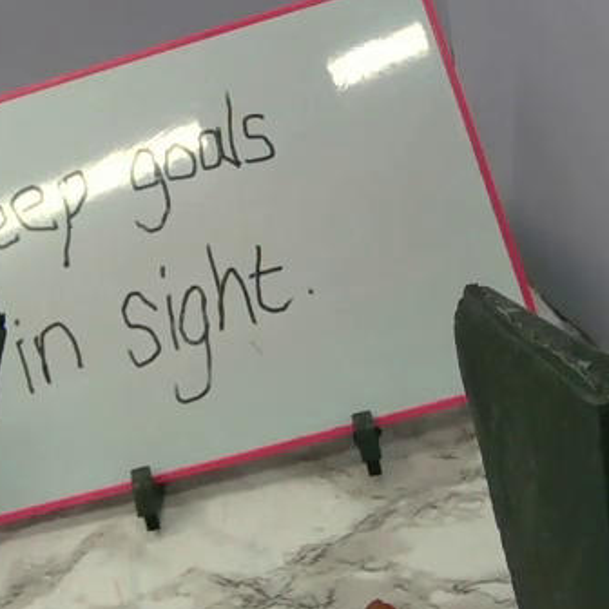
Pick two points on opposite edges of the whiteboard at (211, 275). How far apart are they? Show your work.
Real size ≈ 29.4 cm
Opposite edges: (150, 51), (260, 454)
Apparent size = sqrt((260 - 150)^2 + (454 - 51)^2) = 418 px
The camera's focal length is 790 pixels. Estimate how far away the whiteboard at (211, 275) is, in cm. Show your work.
Depth = focal length * real size / apparent size = 790 * 29.4 / 418 = 55.6 cm
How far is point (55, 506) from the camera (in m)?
0.528
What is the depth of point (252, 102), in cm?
56.2
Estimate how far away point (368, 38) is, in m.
0.558
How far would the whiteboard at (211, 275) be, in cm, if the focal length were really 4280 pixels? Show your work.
Depth = focal length * real size / apparent size = 4280 * 29.4 / 418 = 301.0 cm
